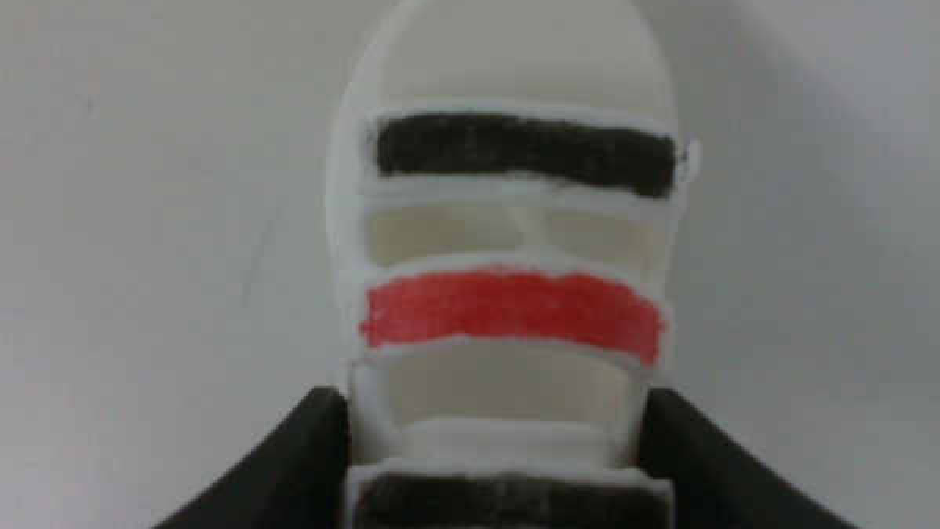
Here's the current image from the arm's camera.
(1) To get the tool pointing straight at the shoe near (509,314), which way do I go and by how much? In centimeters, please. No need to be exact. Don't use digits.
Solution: right: zero centimetres, up: three centimetres
